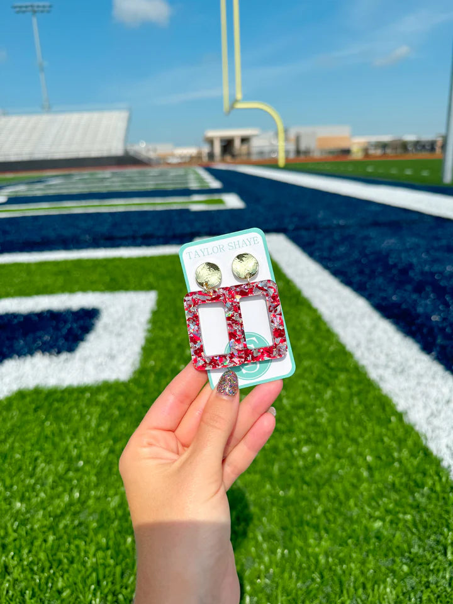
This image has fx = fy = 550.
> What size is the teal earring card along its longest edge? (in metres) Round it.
0.09
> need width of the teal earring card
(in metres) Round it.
0.05
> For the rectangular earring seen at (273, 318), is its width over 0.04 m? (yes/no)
No.
